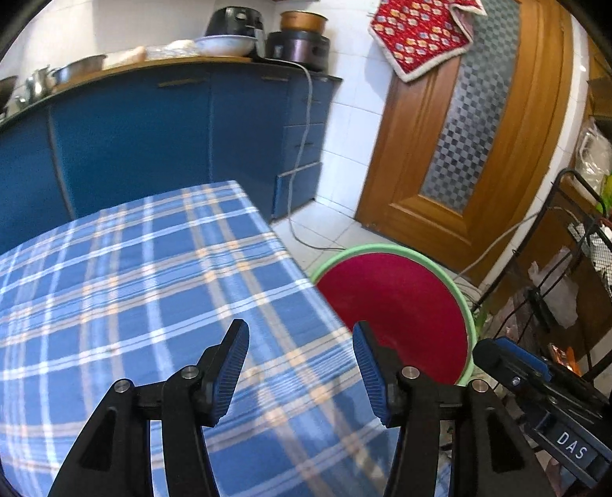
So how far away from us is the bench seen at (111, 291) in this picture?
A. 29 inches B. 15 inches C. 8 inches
C. 8 inches
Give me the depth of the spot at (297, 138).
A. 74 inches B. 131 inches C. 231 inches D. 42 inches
D. 42 inches
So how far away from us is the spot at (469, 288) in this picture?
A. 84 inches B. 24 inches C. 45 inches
C. 45 inches
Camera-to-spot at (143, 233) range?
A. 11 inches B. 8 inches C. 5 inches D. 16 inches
A. 11 inches
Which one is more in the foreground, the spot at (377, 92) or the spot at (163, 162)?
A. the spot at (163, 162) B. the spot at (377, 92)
A. the spot at (163, 162)
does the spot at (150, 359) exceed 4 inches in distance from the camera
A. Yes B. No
A. Yes
